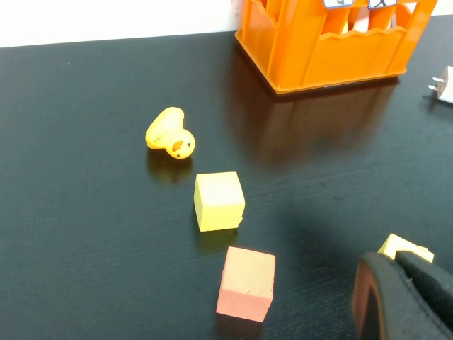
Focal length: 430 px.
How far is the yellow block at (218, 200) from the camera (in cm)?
36.9
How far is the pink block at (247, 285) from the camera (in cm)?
31.4
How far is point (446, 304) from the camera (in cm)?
8.7
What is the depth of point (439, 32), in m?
0.699
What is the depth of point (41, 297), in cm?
31.3
